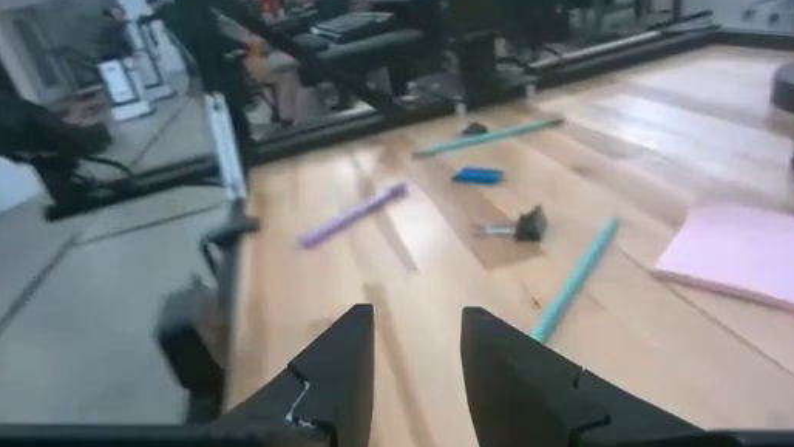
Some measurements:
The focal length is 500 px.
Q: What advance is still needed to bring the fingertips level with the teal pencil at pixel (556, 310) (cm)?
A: 17.4 centimeters.
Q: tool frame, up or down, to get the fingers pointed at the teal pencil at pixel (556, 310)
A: Down.
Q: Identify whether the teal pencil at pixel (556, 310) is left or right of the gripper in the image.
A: Right.
